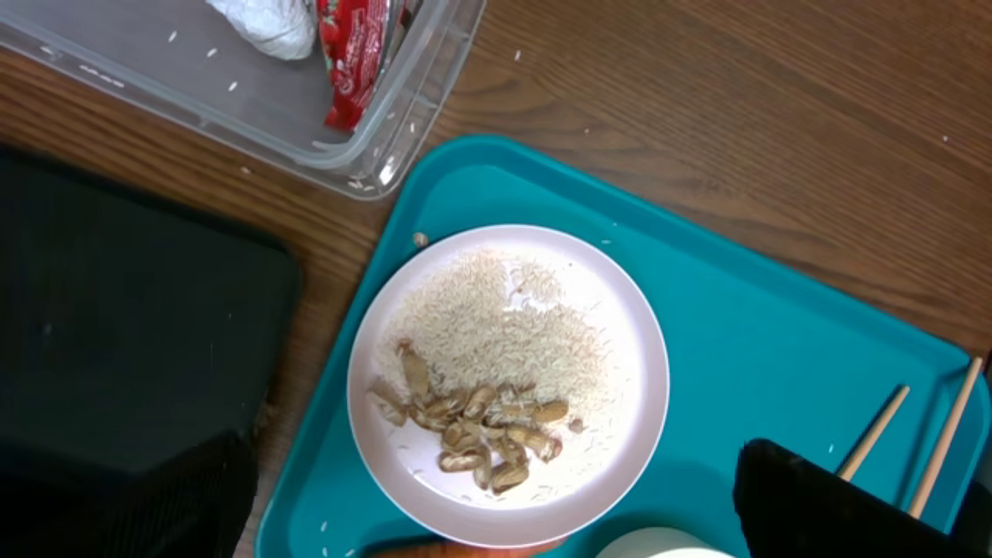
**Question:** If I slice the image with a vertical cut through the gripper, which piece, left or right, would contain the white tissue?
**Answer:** left

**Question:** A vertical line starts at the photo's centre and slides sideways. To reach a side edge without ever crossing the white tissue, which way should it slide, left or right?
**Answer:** right

